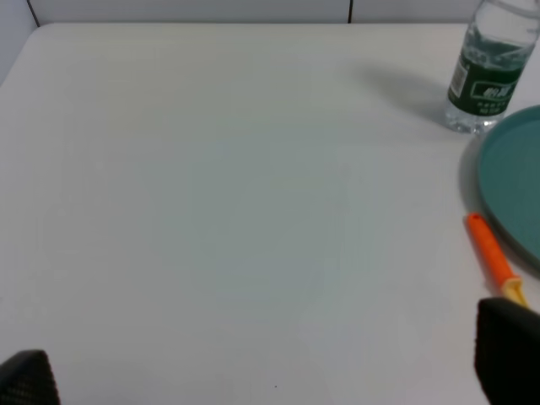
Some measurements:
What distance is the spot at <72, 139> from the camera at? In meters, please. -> 0.52 m
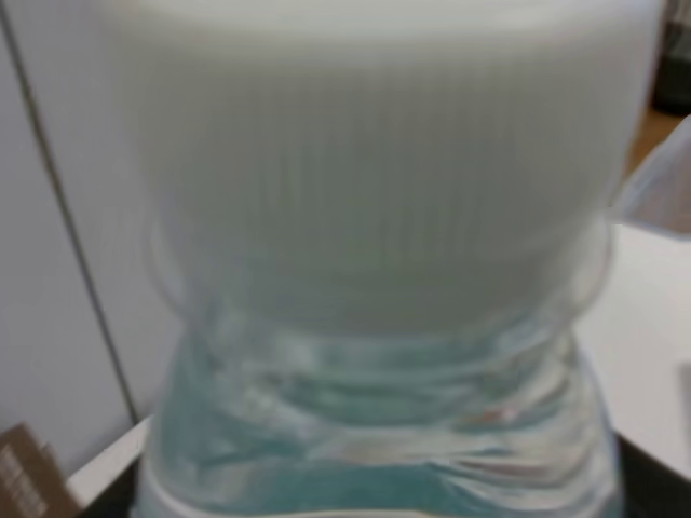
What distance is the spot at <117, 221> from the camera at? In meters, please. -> 0.39 m
